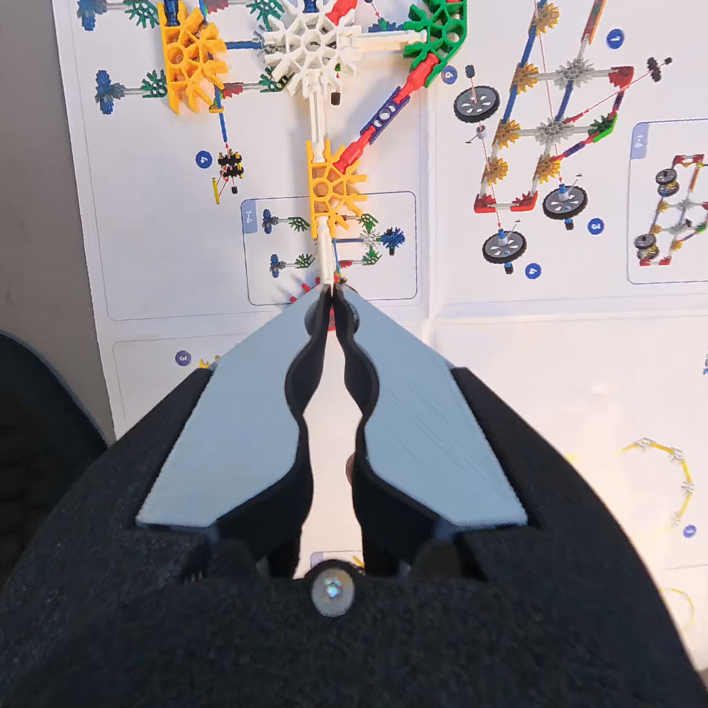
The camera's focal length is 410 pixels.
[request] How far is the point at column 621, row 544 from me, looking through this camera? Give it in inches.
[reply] 2.6 inches
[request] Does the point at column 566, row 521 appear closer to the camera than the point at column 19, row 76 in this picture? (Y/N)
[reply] Y
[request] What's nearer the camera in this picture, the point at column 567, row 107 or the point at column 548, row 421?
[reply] The point at column 567, row 107
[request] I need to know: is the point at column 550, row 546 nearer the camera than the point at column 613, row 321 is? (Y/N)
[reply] Y
